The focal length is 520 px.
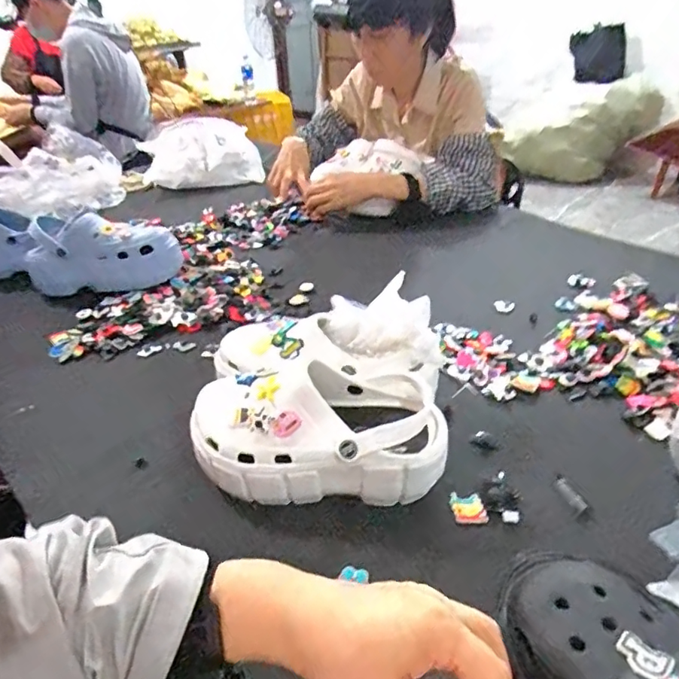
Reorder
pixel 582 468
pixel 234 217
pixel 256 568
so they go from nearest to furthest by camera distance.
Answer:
pixel 256 568 → pixel 582 468 → pixel 234 217

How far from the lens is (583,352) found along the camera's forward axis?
64.6 centimetres

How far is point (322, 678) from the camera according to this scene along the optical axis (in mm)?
258

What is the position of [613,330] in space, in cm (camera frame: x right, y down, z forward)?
(35.7, -1.2, 68.1)

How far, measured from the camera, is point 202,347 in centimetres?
73.8

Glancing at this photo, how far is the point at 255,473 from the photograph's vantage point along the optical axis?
466 mm

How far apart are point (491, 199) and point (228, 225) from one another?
21.42 inches

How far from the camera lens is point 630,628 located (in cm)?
29.8

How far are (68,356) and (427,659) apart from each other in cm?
63.8

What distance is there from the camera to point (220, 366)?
59.1 centimetres

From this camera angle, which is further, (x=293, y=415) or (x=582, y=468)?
(x=582, y=468)

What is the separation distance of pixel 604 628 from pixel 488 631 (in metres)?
0.07

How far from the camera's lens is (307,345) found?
54.6cm

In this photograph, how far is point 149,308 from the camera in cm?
79.0

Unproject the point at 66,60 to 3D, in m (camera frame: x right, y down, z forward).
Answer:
(-0.977, -0.998, 1.871)

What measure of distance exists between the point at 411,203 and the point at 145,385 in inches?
23.94

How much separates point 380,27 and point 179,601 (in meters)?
1.09

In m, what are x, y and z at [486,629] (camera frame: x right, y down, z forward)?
(0.083, 0.163, 0.294)

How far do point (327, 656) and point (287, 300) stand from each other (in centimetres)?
60.3

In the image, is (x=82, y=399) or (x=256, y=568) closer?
(x=256, y=568)

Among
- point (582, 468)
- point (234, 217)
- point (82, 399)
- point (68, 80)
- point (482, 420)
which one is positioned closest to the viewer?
point (582, 468)

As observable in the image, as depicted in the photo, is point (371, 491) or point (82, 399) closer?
point (371, 491)

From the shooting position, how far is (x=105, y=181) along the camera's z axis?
4.275 ft
